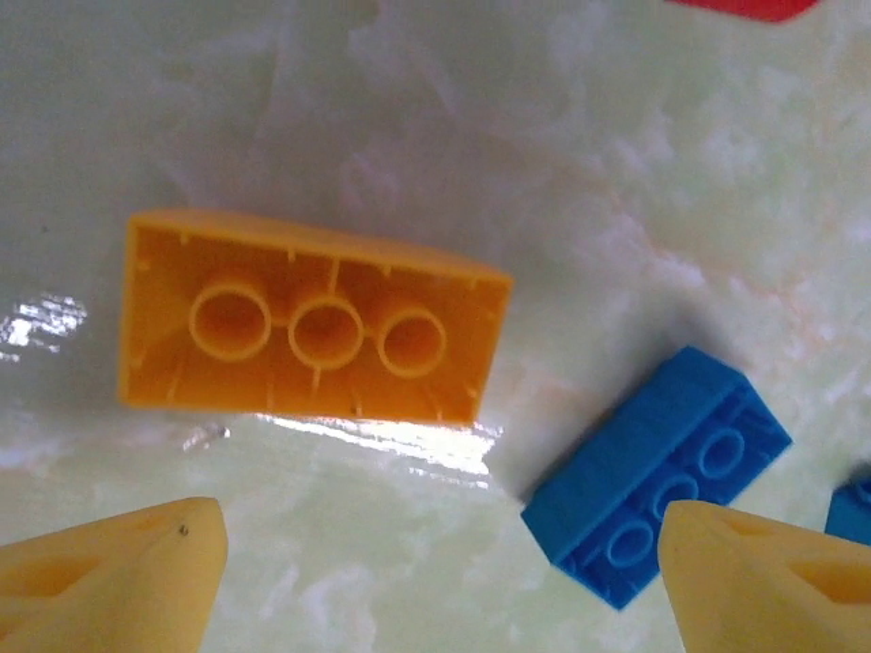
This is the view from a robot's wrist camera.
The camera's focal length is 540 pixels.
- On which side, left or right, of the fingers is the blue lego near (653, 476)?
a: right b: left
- a: right
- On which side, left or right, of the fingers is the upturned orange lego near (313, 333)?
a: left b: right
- a: left
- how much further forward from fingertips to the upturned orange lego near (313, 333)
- 0.015 metres
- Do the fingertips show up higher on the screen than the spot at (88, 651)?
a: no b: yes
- b: yes
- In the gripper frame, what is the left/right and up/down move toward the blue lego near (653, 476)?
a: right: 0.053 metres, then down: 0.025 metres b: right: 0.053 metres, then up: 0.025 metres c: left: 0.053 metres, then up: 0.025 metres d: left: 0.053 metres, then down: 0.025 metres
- a: right: 0.053 metres, then down: 0.025 metres
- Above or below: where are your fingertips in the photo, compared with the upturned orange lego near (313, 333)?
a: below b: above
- a: below
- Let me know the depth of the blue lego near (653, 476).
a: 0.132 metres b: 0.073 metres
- a: 0.132 metres
